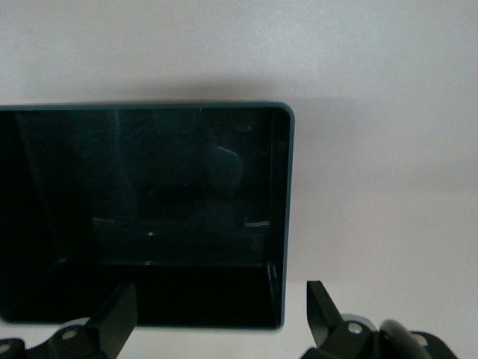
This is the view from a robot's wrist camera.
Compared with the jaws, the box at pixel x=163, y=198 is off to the left.
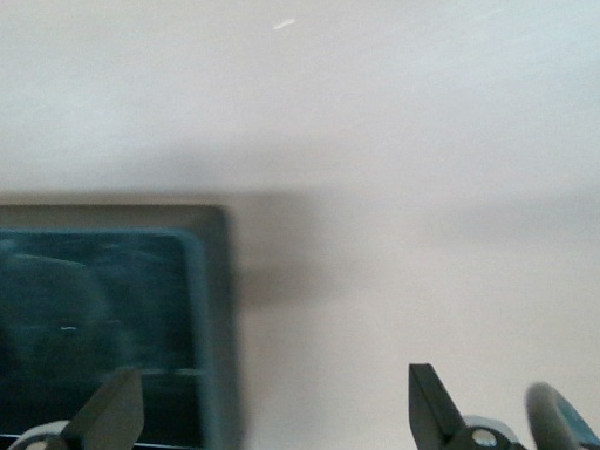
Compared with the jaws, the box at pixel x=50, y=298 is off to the left.
